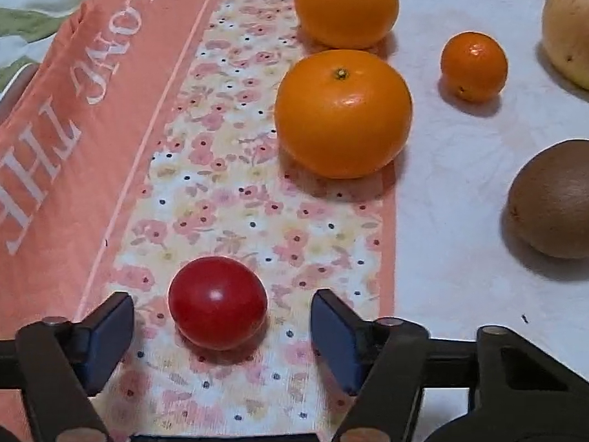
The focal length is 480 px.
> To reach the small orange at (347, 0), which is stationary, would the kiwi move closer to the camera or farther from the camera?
farther
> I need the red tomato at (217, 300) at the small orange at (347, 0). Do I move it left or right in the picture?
right
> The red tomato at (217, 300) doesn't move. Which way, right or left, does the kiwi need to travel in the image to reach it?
left
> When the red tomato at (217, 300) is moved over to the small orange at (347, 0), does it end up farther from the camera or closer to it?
farther
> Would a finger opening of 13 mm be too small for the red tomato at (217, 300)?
yes
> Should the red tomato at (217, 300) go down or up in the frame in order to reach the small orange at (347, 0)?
up
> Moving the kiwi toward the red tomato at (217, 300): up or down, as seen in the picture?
down
